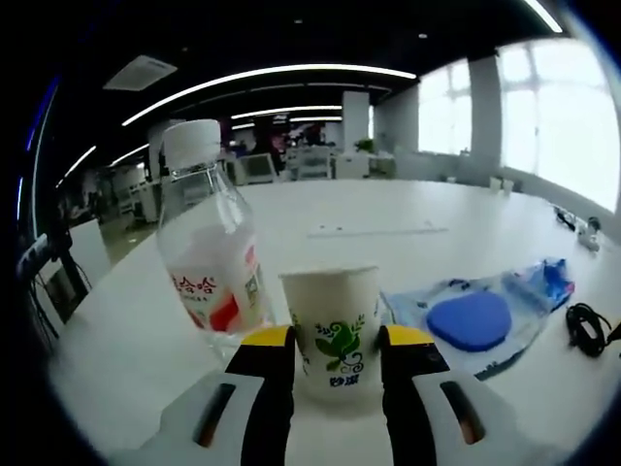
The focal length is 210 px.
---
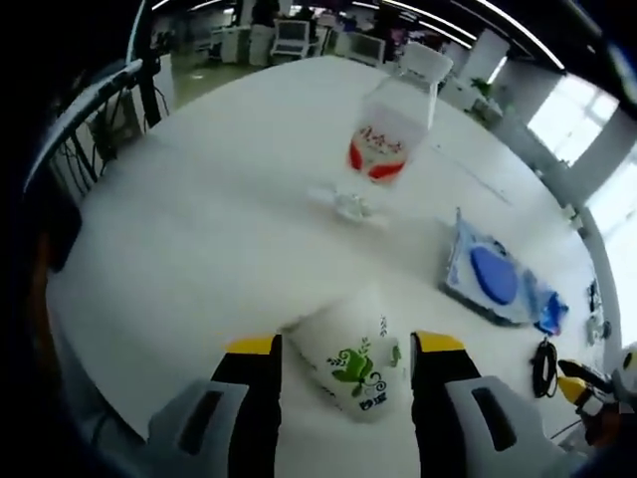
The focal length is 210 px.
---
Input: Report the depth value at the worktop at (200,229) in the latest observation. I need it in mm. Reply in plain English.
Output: The depth is 173 mm.
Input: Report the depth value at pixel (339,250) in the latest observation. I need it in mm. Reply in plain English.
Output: I'd say 200 mm.
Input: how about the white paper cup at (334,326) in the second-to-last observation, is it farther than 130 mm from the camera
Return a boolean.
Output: False
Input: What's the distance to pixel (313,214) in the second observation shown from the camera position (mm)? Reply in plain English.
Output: 212 mm from the camera.
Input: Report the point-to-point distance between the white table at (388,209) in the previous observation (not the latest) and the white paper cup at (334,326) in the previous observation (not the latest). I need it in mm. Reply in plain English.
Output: They're about 460 mm apart.
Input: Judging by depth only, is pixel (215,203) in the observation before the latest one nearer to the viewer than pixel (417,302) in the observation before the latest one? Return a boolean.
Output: True
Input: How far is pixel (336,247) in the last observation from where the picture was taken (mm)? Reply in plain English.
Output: About 201 mm.
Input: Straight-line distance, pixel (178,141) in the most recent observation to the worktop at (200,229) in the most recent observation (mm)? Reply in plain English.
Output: The distance is about 183 mm.
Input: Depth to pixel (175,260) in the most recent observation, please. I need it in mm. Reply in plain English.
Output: Close to 152 mm.
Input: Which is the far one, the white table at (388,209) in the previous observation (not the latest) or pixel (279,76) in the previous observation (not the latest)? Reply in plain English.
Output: It's pixel (279,76) in the previous observation (not the latest).
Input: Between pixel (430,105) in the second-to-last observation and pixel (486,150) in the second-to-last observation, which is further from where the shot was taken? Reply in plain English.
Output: pixel (430,105) in the second-to-last observation
